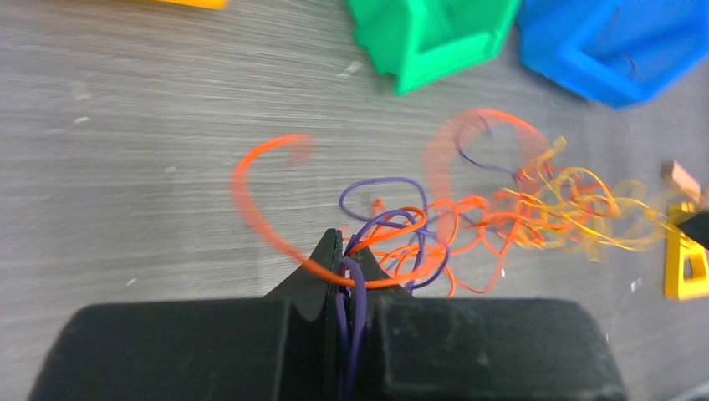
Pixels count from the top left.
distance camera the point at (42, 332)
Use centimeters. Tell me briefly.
The camera is separated from the point at (42, 332) by 20.0 centimeters.
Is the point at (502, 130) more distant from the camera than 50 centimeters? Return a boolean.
False
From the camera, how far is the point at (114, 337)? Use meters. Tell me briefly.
The point at (114, 337) sits 0.032 meters from the camera.
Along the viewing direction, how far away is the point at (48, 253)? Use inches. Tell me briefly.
Relative to the camera, the point at (48, 253) sits at a depth of 8.0 inches.
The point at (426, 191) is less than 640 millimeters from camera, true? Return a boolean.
True
